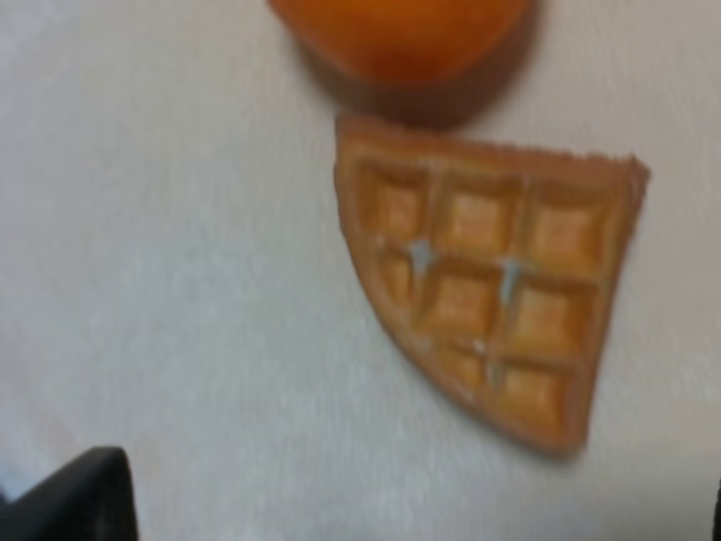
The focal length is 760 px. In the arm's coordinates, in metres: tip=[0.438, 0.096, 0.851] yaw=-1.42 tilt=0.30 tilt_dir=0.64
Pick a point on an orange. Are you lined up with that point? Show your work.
Orange: at (400, 25)
Spot straight below the gripper: (445, 375)
Gap right in the image: about -0.011 m
Gap up in the image: about 0.084 m
Image right, in the arm's axes = (cos(yaw), sin(yaw)) = (cos(-1.42), sin(-1.42)) = (0.150, -0.989)
Image up, in the arm's axes = (-sin(yaw), cos(yaw)) = (0.989, 0.150)
Move = gap right * image right + gap up * image up = -0.011 * (0.150, -0.989) + 0.084 * (0.989, 0.150) = (0.081, 0.023) m
Target = tip + move = (0.438, 0.096) + (0.081, 0.023) = (0.519, 0.119) m
Length of the move = sqrt(0.081^2 + 0.023^2) = 0.084 m
Lined up (within 0.02 m)? 0.084 >= 0.02, so no
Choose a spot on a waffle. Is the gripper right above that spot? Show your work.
Waffle: at (494, 306)
Spot straight below the gripper: (445, 375)
Gap right in the image: about 0.012 m
Gap up in the image: about 0.018 m
Image right, in the arm's axes = (cos(yaw), sin(yaw)) = (cos(-1.42), sin(-1.42)) = (0.150, -0.989)
Image up, in the arm's axes = (-sin(yaw), cos(yaw)) = (0.989, 0.150)
Move = gap right * image right + gap up * image up = 0.012 * (0.150, -0.989) + 0.018 * (0.989, 0.150) = (0.020, -0.009) m
Target = tip + move = (0.438, 0.096) + (0.020, -0.009) = (0.458, 0.087) m
Length of the move = sqrt(0.020^2 + (-0.009)^2) = 0.022 m
Lined up (within 0.02 m)? 0.022 >= 0.02, so no
